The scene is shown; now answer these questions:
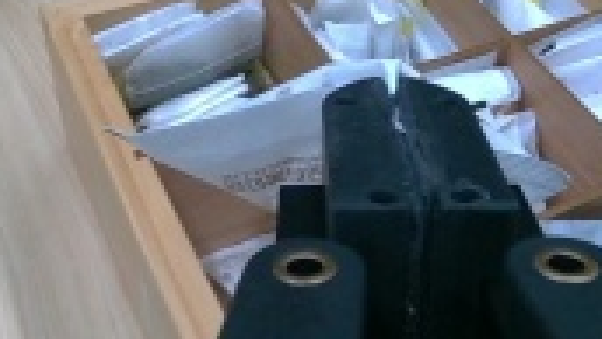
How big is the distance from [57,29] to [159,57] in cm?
3.5

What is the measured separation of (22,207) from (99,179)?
65 mm

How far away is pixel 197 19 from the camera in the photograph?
272 mm

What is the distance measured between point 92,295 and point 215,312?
100 mm

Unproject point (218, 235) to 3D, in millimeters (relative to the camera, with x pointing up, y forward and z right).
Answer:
(-23, 274, -29)

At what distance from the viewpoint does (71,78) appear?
0.809ft

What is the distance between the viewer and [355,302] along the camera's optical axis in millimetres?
66

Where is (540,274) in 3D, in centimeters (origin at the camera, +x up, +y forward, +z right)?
(-0.9, 6.9, 2.2)

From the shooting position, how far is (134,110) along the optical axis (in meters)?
0.284

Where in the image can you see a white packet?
(243, 138)

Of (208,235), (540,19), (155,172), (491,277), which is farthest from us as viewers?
(540,19)

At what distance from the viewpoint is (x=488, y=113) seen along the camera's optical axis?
0.263 metres

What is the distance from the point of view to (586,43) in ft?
0.939

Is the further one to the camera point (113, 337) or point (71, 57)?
point (113, 337)

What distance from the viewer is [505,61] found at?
277 mm

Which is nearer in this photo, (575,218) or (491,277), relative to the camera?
(491,277)

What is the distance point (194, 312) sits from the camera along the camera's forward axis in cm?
19.7

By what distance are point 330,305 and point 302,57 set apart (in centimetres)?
21.3
